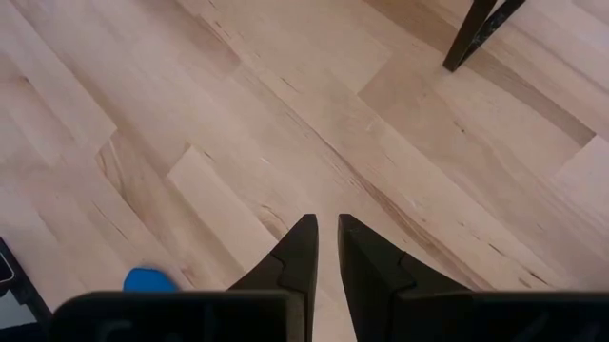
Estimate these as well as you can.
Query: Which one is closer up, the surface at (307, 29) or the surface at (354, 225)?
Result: the surface at (354, 225)
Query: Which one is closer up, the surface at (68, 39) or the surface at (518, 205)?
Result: the surface at (518, 205)
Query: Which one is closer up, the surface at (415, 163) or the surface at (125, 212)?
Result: the surface at (415, 163)
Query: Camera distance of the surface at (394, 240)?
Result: about 252 millimetres
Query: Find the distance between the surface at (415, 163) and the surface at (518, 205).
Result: about 81 millimetres
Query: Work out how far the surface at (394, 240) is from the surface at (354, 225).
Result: about 172 millimetres
